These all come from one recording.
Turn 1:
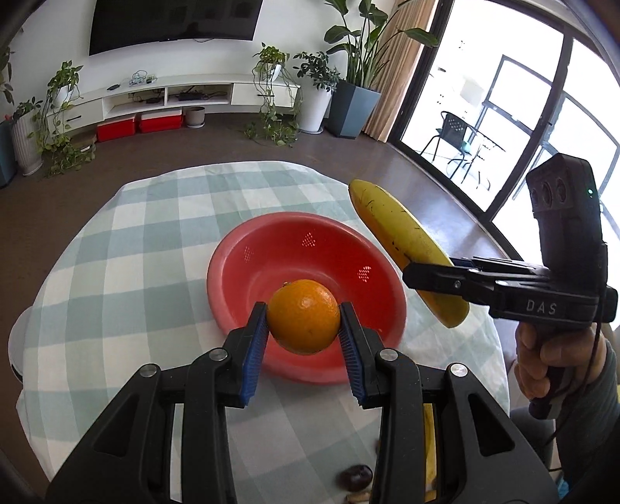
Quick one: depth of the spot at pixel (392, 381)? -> ~6.4 cm
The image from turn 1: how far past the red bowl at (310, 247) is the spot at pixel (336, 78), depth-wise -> ~132.3 cm
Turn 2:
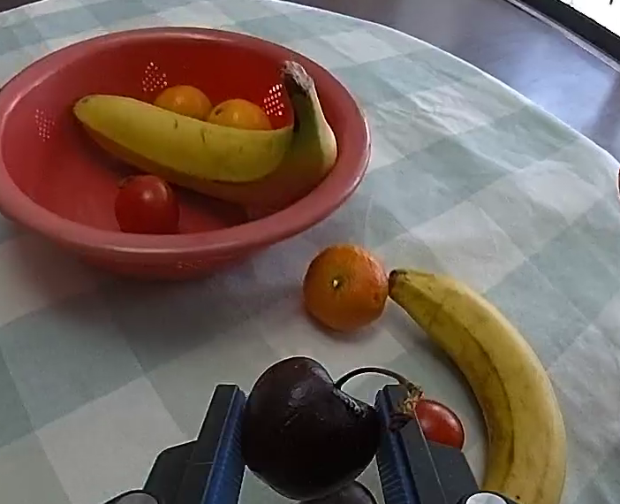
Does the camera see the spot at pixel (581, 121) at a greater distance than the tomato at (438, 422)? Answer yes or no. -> Yes
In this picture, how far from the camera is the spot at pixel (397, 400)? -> ~11.4 cm
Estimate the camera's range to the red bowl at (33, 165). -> ~25.8 cm
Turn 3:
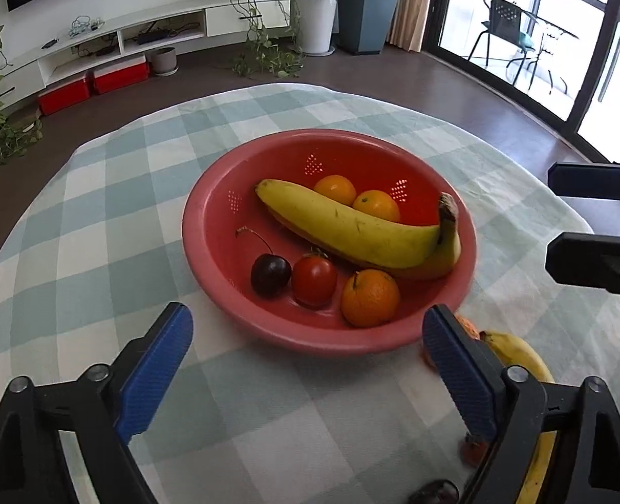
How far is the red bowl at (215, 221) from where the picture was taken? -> ~20.7 cm
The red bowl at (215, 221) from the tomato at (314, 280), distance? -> ~7.8 cm
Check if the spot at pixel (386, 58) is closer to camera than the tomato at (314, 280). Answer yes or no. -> No
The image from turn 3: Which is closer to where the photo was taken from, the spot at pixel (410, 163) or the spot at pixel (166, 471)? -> The spot at pixel (166, 471)
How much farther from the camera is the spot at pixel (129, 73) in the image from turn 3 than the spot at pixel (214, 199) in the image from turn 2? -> 112.2 cm
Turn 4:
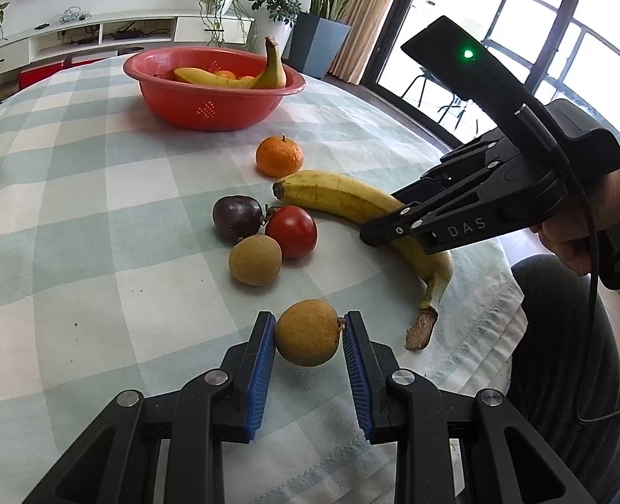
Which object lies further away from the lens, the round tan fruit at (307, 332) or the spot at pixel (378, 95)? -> The spot at pixel (378, 95)
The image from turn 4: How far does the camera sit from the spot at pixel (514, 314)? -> ~19.2 cm
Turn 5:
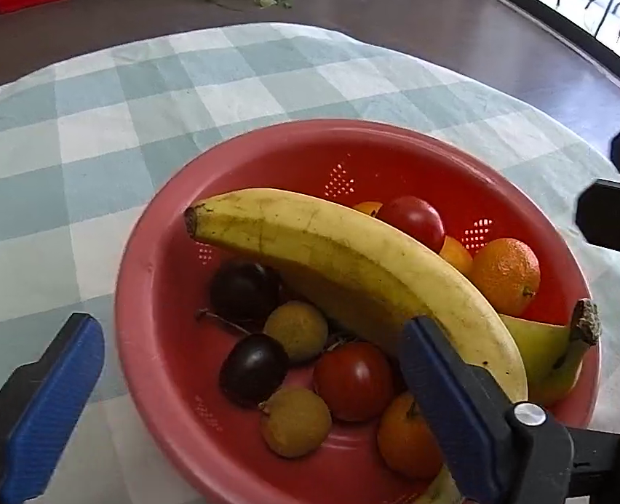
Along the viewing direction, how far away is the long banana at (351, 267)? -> ~16.1 cm
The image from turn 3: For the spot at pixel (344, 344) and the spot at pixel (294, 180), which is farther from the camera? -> The spot at pixel (294, 180)
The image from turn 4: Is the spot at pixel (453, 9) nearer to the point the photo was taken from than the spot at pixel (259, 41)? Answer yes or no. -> No
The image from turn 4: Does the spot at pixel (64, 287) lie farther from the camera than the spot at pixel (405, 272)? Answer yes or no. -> No
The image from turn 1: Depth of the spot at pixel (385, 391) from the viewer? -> ~6.5 cm
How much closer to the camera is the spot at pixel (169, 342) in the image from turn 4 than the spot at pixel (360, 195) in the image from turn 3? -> 12.6 cm
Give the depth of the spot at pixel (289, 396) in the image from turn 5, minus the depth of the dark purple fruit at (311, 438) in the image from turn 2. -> 6.0 cm
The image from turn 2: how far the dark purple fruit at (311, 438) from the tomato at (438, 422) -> ~10.6 cm
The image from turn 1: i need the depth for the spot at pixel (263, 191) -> ~39.5 cm
